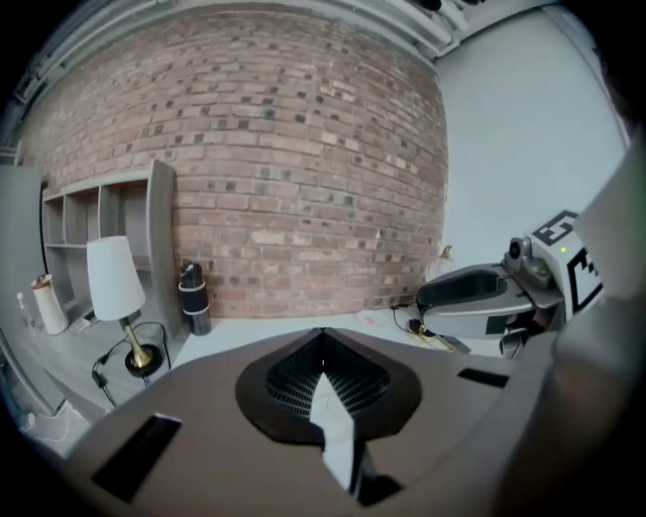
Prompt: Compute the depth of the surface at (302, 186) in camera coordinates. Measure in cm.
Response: About 52.3 centimeters

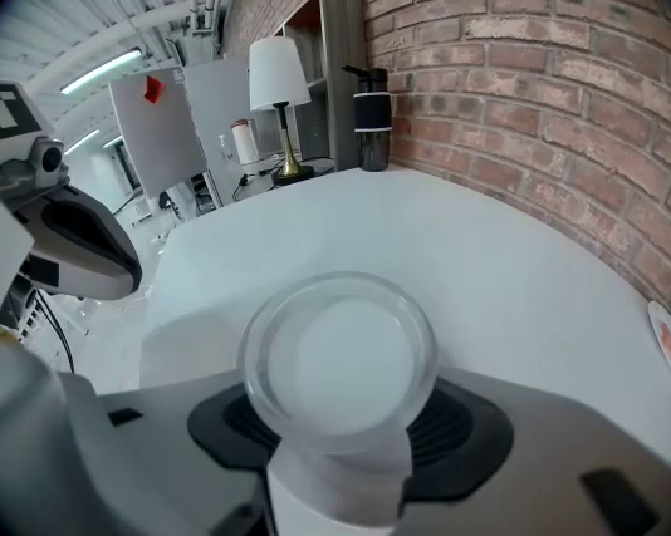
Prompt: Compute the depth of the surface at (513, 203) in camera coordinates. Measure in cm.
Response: About 27.9 centimeters

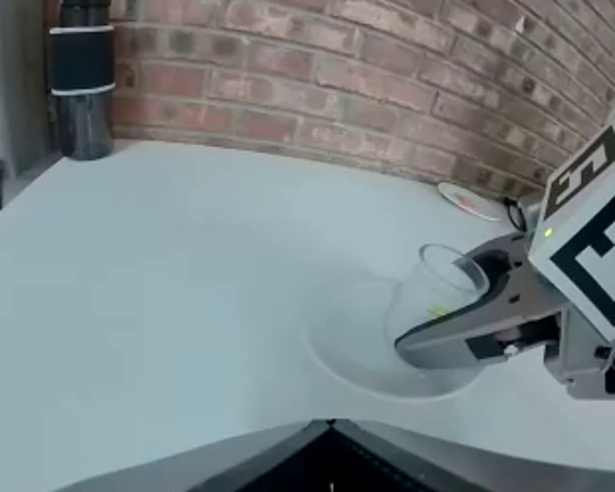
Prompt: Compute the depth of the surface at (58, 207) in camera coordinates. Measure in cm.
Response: About 29.1 centimeters

